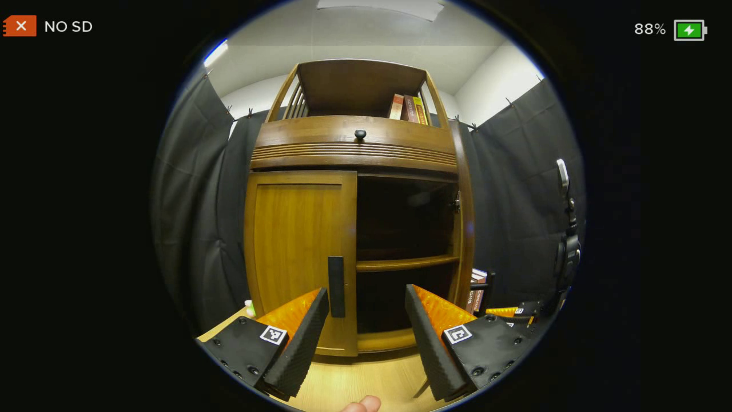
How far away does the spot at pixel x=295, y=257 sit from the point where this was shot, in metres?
Roughly 0.352 metres
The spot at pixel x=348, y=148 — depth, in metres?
Roughly 0.368 metres
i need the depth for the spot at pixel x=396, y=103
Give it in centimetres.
Roughly 60.8 centimetres
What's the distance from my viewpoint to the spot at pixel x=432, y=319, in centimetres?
Roughly 9.0 centimetres
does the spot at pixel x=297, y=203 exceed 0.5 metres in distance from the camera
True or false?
False
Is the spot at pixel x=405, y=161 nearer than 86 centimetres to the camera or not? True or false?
True
